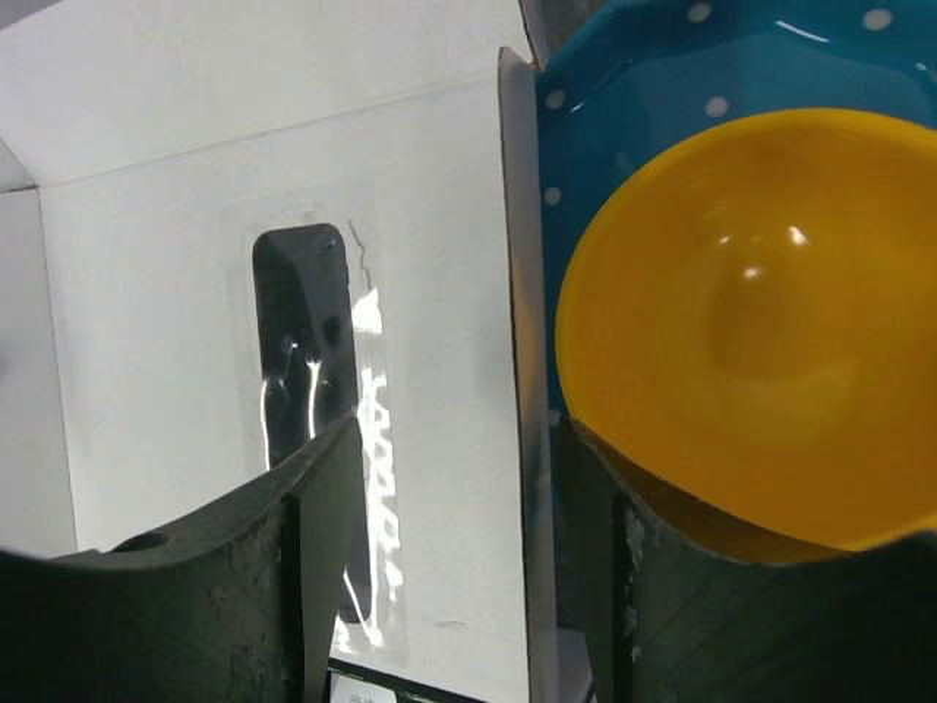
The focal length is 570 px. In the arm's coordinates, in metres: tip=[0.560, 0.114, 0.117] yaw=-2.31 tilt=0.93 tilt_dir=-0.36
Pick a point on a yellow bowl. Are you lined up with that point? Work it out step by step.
Yellow bowl: pixel (747, 315)
Spot straight below the gripper: (501, 418)
Error right in the image ≈ 0.068 m
Error up in the image ≈ 0.031 m
Image right, in the arm's axes = (cos(yaw), sin(yaw)) = (cos(-2.31), sin(-2.31)) = (-0.674, -0.739)
Image up, in the arm's axes = (-sin(yaw), cos(yaw)) = (0.739, -0.674)
Move = error right · image right + error up · image up = 0.068 · (-0.674, -0.739) + 0.031 · (0.739, -0.674) = (-0.023, -0.071) m
Target = tip + move = (0.560, 0.114) + (-0.023, -0.071) = (0.537, 0.043) m
Length of the move = √((-0.023)² + (-0.071)²) = 0.075 m
Lined up (within 0.02 m)? 0.075 ≥ 0.02, so no
